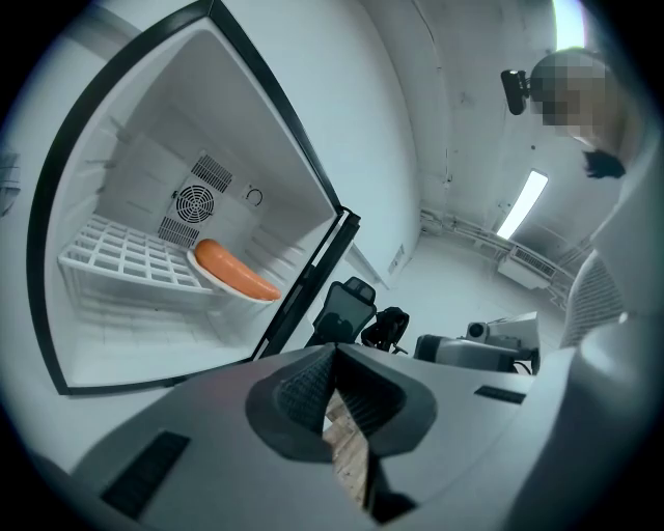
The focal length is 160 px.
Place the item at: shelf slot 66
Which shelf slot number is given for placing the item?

Shelf slot 66

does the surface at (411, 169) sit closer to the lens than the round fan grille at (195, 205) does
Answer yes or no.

No.

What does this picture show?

It shows a gripper in front of an open, white-lined compartment holding a long orange item on a white dish, with a person nearby in a white room.

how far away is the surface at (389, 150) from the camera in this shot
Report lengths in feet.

Approx. 4.2 ft.

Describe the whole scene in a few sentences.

A wide-angle view from a gripper shows an open fridge-like compartment with a white wire-style rack and a long orange item on a white dish inside. The gripper's dark jaws are at the bottom, and a person whose face is blurred is at the upper right. Behind them is a white room with ceiling lights and a dark office chair.

